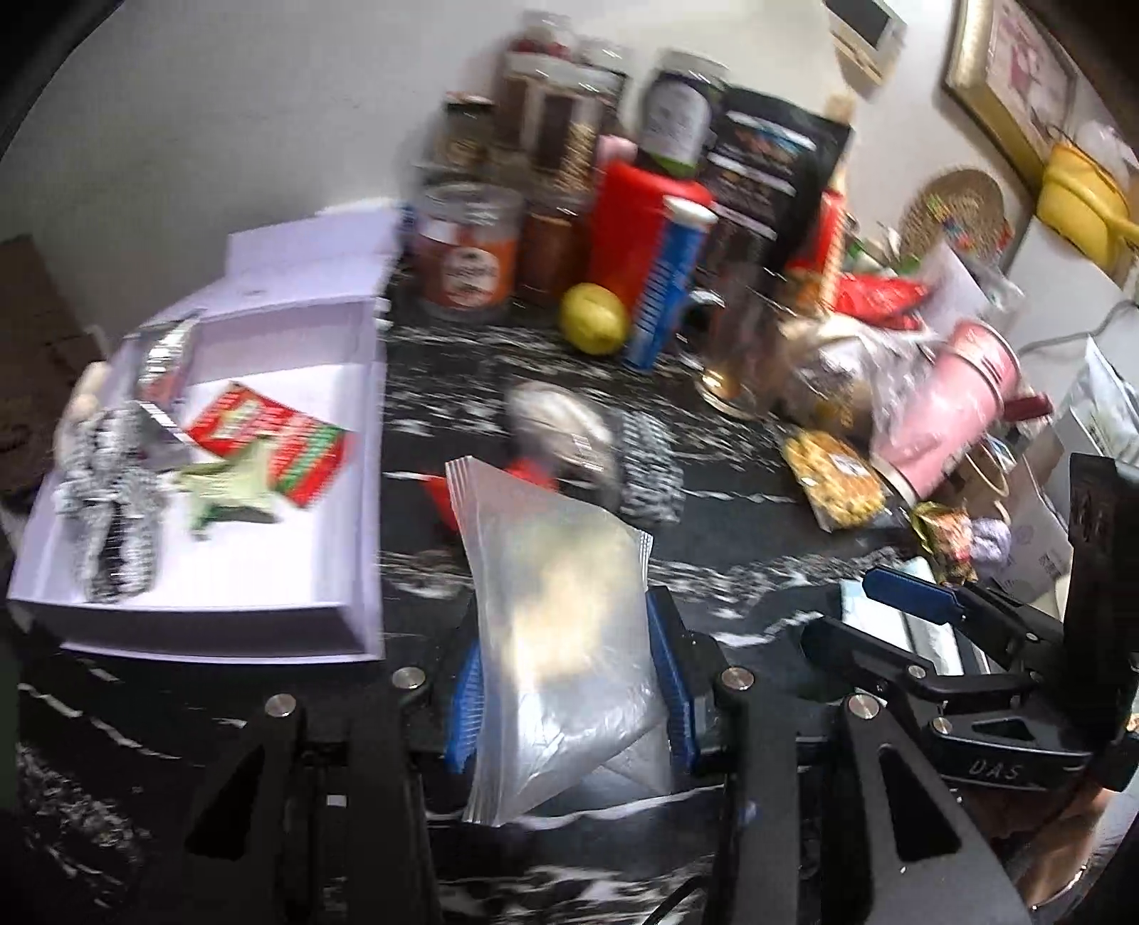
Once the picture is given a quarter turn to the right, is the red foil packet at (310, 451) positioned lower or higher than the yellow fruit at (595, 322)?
higher
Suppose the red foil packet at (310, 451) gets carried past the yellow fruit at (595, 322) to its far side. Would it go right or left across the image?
right
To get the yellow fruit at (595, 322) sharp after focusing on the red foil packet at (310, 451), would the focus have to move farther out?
yes
